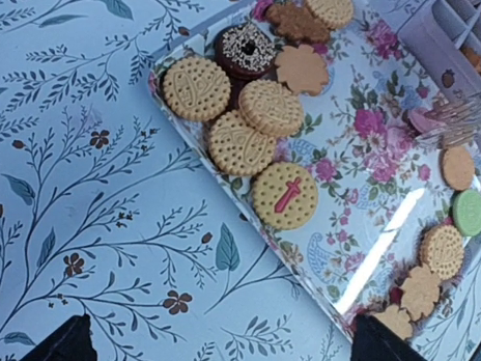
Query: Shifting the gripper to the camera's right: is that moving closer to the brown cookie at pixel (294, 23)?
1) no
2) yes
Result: 2
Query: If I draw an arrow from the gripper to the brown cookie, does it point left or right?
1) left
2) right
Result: 2
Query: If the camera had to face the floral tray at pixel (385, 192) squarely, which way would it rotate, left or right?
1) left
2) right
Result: 2
